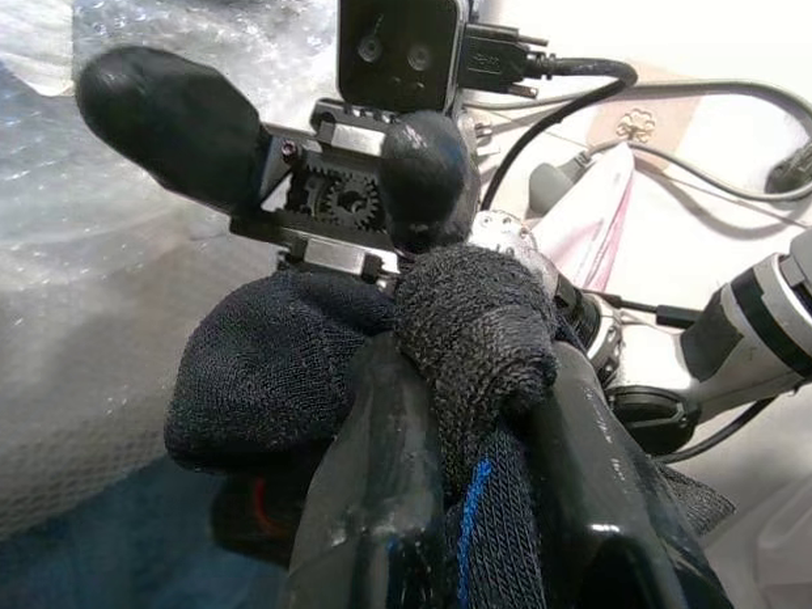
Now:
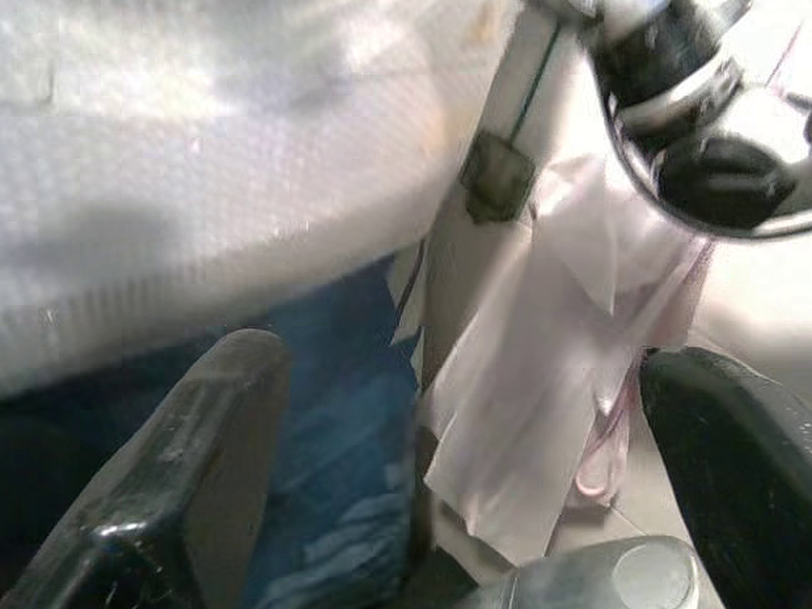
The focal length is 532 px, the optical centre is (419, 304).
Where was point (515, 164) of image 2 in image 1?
hidden
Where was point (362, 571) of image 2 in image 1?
out of view
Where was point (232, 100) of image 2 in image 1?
[83, 258]
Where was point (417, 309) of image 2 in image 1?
hidden
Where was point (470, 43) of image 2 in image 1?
hidden
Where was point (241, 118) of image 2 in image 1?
[94, 277]
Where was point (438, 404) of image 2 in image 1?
hidden
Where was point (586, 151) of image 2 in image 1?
hidden
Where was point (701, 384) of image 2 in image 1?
on the gripper
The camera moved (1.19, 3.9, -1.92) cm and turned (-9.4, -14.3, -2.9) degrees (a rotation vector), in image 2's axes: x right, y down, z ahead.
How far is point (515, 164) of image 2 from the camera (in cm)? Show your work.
Match in image 1: hidden, so can't triangulate
Depth ≈ 57.4 cm
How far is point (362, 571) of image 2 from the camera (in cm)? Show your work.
Match in image 1: out of view, so can't triangulate
Depth ≈ 66.4 cm
